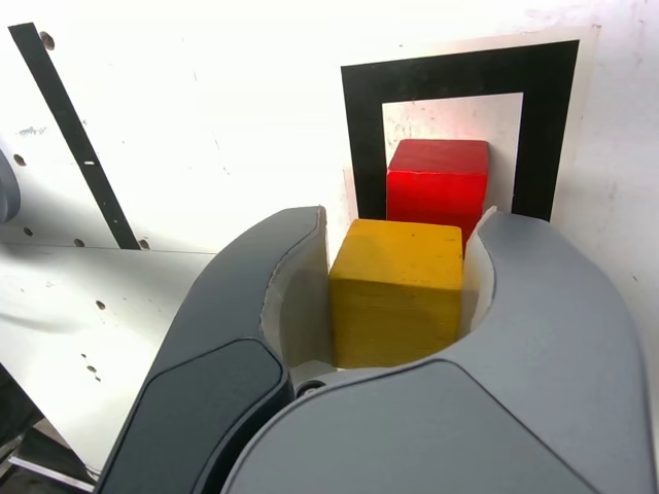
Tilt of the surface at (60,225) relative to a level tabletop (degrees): 0
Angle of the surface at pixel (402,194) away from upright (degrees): 87
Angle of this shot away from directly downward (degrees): 37
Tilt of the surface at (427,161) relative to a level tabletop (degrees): 90
